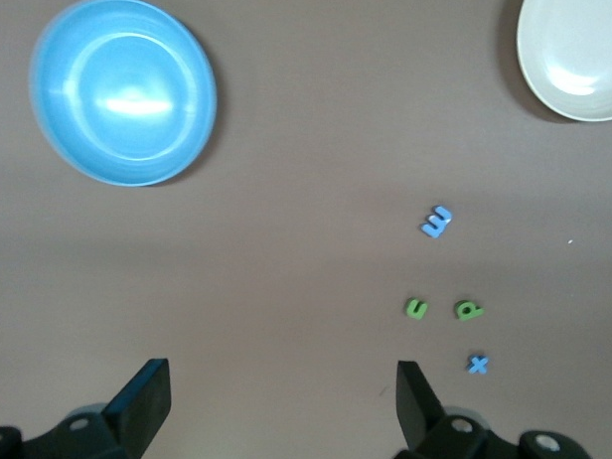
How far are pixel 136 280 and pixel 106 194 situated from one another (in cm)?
11.5

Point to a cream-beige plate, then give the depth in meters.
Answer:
(571, 54), 0.435 meters

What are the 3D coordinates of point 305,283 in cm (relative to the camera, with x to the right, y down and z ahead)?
(-0.1, 7.0, 50.0)

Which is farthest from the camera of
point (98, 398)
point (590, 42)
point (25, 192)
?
point (98, 398)

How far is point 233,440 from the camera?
21.48 inches

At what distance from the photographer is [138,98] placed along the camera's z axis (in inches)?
17.54

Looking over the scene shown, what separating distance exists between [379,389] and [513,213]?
0.977 feet

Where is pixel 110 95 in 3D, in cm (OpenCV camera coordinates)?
(-22.5, -15.4, 44.4)

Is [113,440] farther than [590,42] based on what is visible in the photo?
No

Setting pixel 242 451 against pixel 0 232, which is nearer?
pixel 0 232

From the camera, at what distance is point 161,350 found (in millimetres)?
515

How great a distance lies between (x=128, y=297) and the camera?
0.499 metres

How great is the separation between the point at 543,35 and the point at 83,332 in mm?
668

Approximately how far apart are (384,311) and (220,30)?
0.397 m

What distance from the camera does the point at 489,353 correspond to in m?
0.526

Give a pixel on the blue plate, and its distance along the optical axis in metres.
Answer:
(123, 89), 0.443 metres

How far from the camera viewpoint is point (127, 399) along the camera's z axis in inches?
4.61

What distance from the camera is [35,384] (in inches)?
20.54

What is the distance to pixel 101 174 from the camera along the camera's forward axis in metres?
0.449
